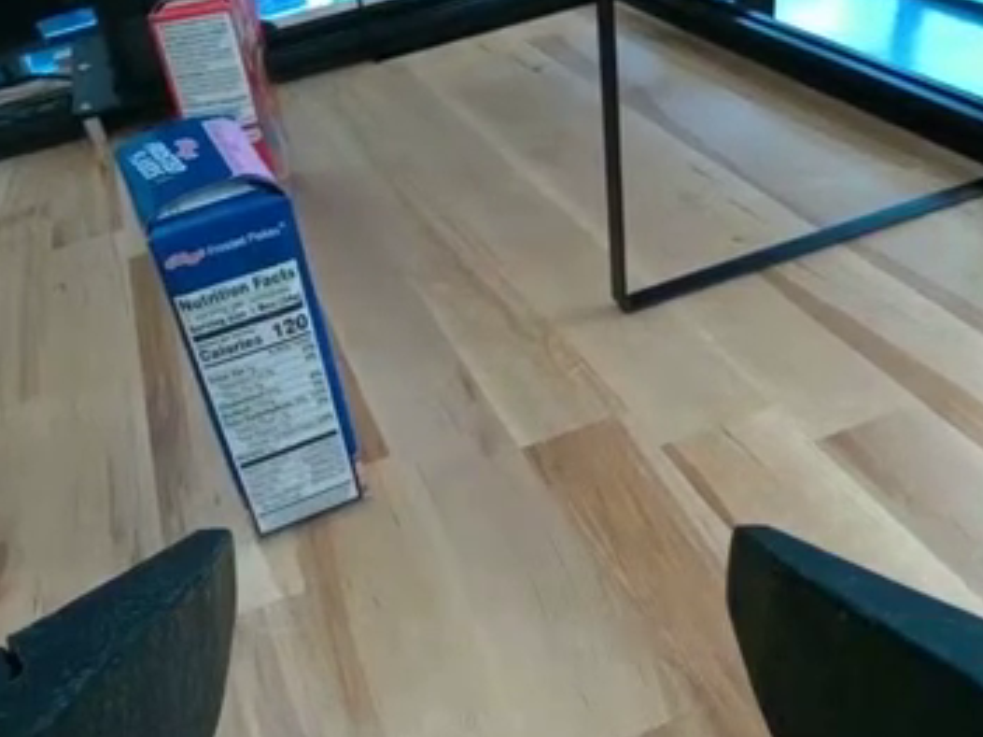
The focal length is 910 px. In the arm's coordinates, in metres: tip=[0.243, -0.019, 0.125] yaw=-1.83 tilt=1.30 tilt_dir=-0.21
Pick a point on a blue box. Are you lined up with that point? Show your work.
Blue box: at (211, 205)
Going straight down, the gripper lands: below the image
Error right in the image ~ -0.067 m
Error up in the image ~ 0.155 m
Image right, in the arm's axes = (cos(yaw), sin(yaw)) = (cos(-1.83), sin(-1.83)) = (-0.256, -0.967)
Image up, in the arm's axes = (-sin(yaw), cos(yaw)) = (0.967, -0.256)
Move = error right * image right + error up * image up = -0.067 * (-0.256, -0.967) + 0.155 * (0.967, -0.256) = (0.167, 0.025) m
New position = tip + move = (0.243, -0.019) + (0.167, 0.025) = (0.410, 0.006) m
Distance to move = sqrt(0.167**2 + 0.025**2) = 0.169 m
Lined up (within 0.02 m)? 0.169 >= 0.02, so no
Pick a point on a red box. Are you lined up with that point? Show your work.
Red box: at (205, 15)
Going straight down, the gripper lands: below the image
Error right in the image ~ -0.110 m
Error up in the image ~ 0.384 m
Image right, in the arm's axes = (cos(yaw), sin(yaw)) = (cos(-1.83), sin(-1.83)) = (-0.256, -0.967)
Image up, in the arm's axes = (-sin(yaw), cos(yaw)) = (0.967, -0.256)
Move = error right * image right + error up * image up = -0.110 * (-0.256, -0.967) + 0.384 * (0.967, -0.256) = (0.399, 0.008) m
New position = tip + move = (0.243, -0.019) + (0.399, 0.008) = (0.642, -0.011) m
Distance to move = sqrt(0.399**2 + 0.008**2) = 0.399 m
Lined up (within 0.02 m)? 0.399 >= 0.02, so no
